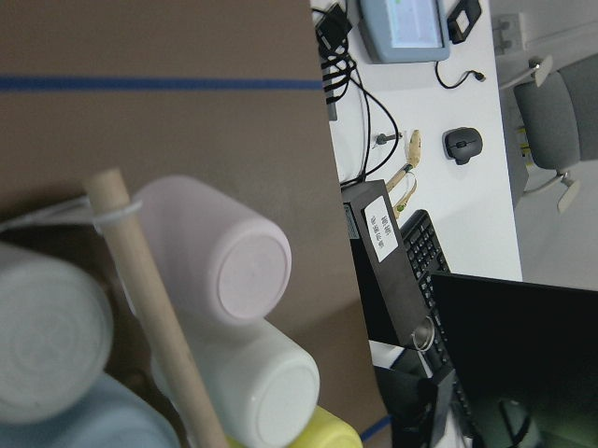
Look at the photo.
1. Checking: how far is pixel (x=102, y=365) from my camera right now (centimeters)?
17.3 cm
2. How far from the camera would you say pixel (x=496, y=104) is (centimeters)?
100.0 cm
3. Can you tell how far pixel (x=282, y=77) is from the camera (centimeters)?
44.1 cm
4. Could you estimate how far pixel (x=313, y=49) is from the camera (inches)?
18.5 in
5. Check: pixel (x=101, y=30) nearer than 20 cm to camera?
no
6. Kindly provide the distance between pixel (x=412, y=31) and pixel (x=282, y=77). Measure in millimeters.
391 mm
